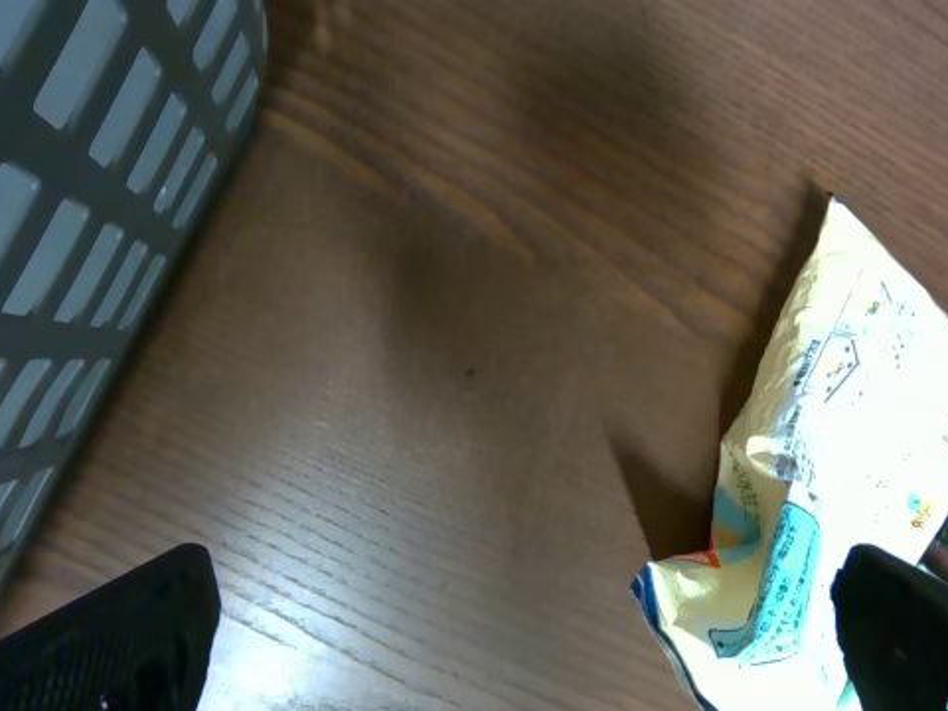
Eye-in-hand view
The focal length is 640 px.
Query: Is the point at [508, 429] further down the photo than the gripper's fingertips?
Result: No.
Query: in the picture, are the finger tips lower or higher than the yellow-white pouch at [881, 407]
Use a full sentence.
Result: The finger tips are lower in the picture.
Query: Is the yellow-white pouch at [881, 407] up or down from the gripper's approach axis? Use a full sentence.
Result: To aim directly at the yellow-white pouch at [881, 407], the end effector must shift, in its own frame, down.
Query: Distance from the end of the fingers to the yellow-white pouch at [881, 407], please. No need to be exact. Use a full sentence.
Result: The gap between the jaw tips and the yellow-white pouch is about 8 inches.
